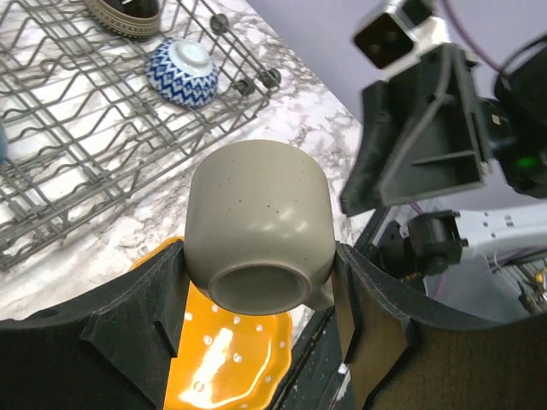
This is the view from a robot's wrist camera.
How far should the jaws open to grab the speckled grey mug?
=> 5.7 cm
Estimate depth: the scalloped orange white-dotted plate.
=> 34.9 cm
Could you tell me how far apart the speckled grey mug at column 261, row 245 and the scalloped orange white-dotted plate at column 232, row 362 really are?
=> 28.1 cm
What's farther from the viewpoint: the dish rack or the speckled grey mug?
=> the dish rack
